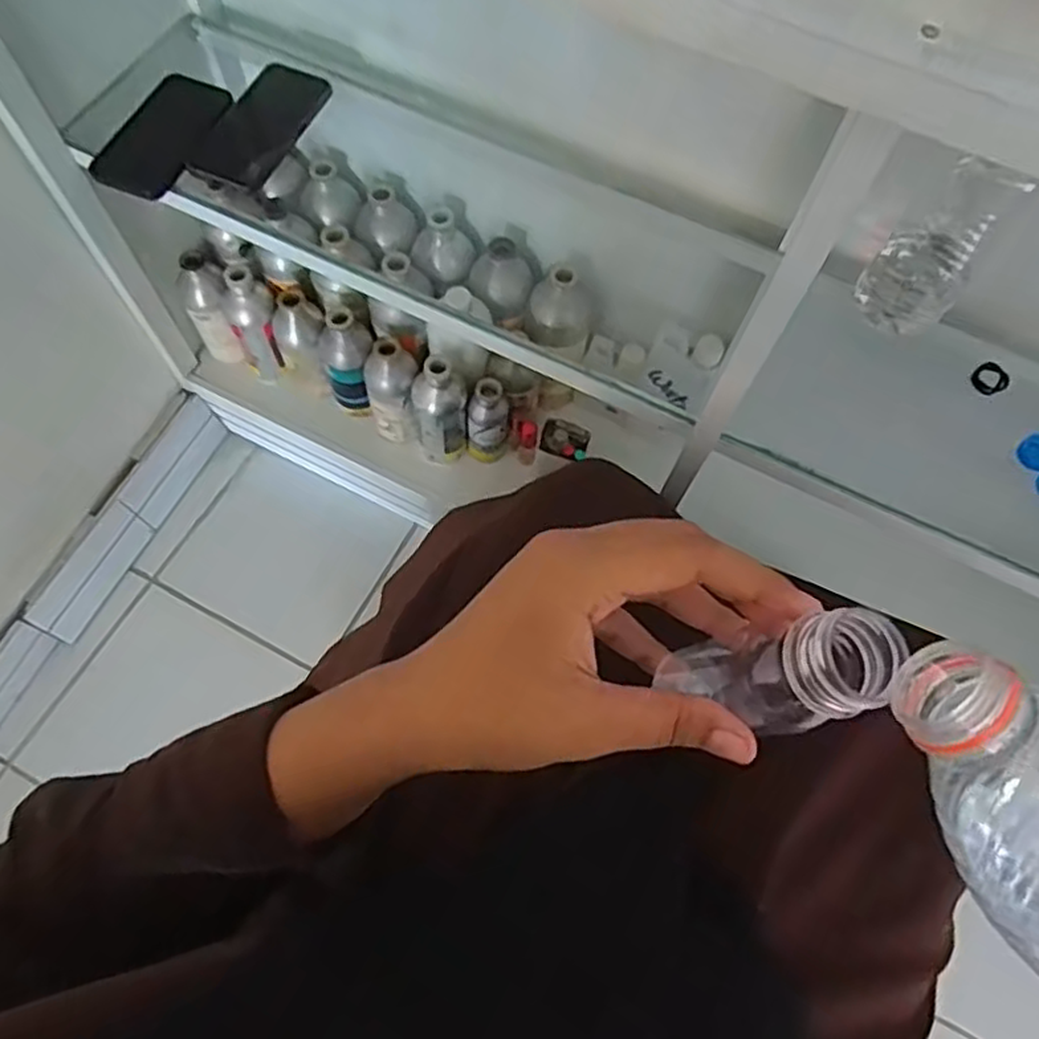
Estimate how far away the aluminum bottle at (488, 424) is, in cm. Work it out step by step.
Opposite edges: (488, 376), (488, 462)
Real size ~ 11.7 cm
Apparent size = 462 - 376 = 86 px
Focal length ~ 740 px
Depth = focal length * real size / apparent size = 740 * 11.7 / 86 = 100.7 cm
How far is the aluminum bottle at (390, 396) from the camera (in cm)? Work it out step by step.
Opposite edges: (393, 339), (382, 437)
Real size ~ 13.2 cm
Apparent size = sqrt((393 - 382)**2 + (437 - 339)**2) = 99 px
Depth = focal length * real size / apparent size = 740 * 13.2 / 99 = 98.7 cm
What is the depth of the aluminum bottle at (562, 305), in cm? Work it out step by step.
Opposite edges: (563, 264), (564, 355)
Real size ~ 11.4 cm
Apparent size = sqrt((564 - 563)**2 + (355 - 264)**2) = 91 px
Depth = focal length * real size / apparent size = 740 * 11.4 / 91 = 92.7 cm
